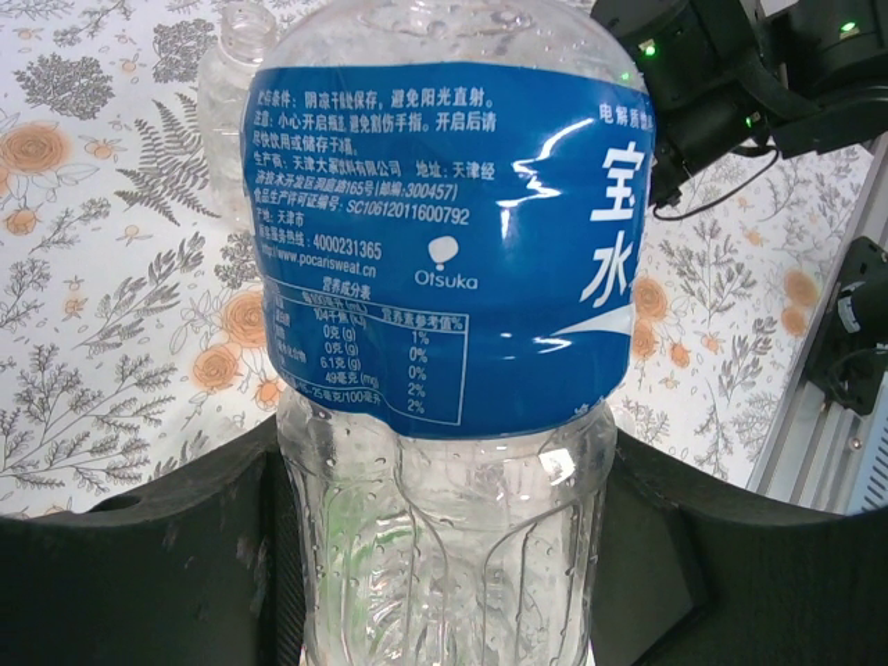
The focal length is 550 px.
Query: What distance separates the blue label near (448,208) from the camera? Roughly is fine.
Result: About 6 cm.
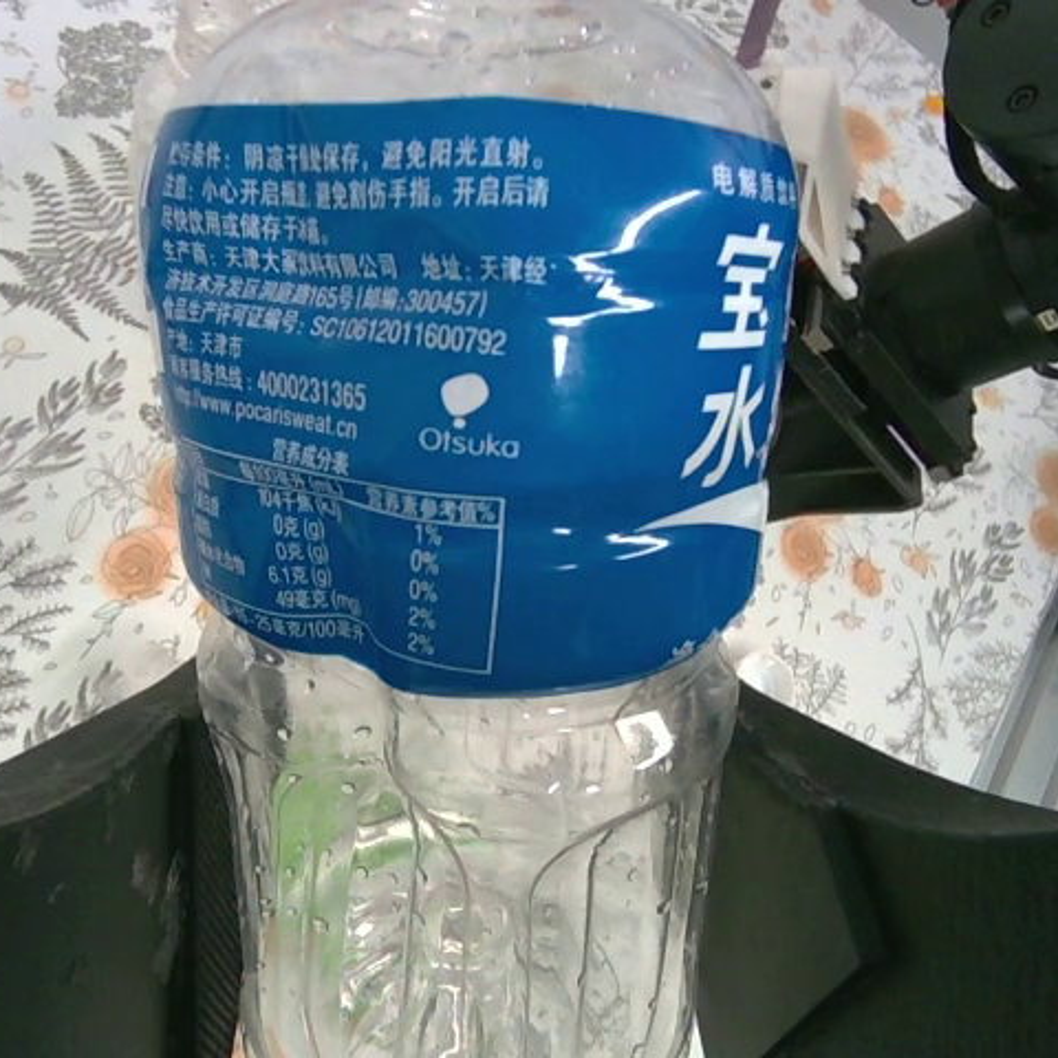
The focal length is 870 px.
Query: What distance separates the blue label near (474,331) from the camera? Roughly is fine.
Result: About 6 cm.
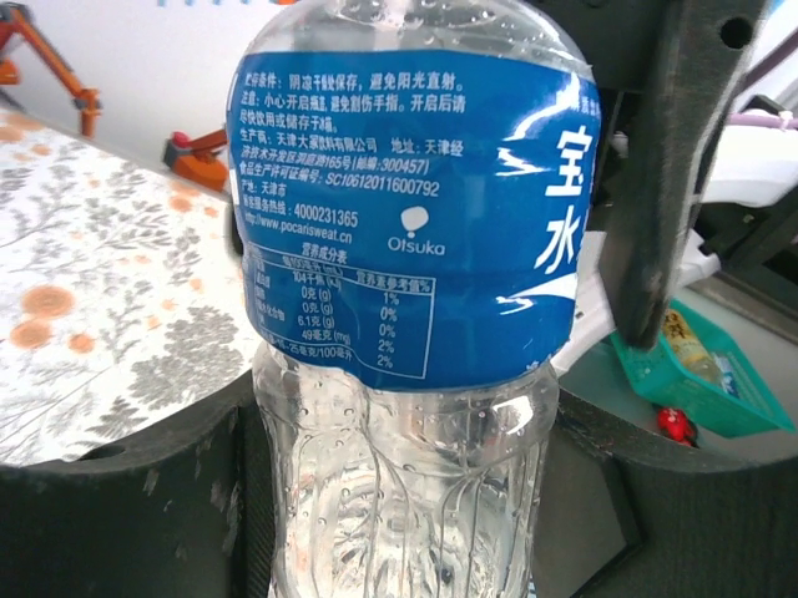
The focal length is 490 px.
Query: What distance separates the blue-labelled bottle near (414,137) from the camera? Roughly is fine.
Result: About 6 cm.
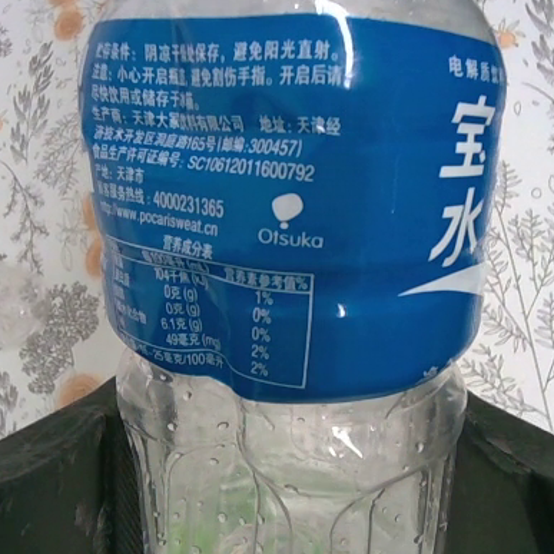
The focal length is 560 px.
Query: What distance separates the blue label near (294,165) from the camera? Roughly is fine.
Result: About 6 cm.
